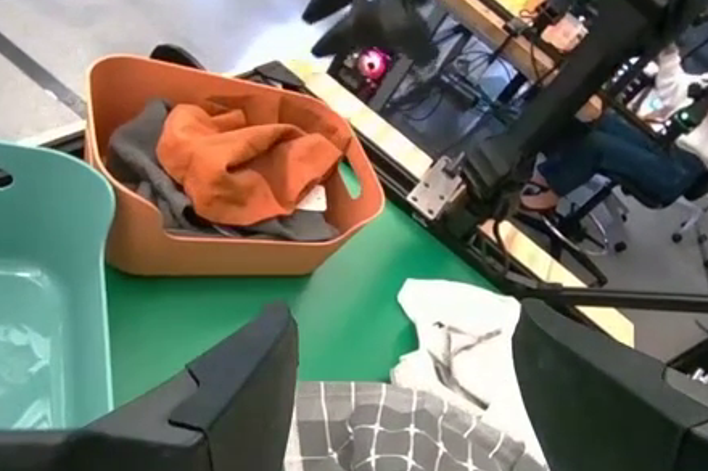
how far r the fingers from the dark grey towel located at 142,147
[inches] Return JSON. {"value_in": 17.0}
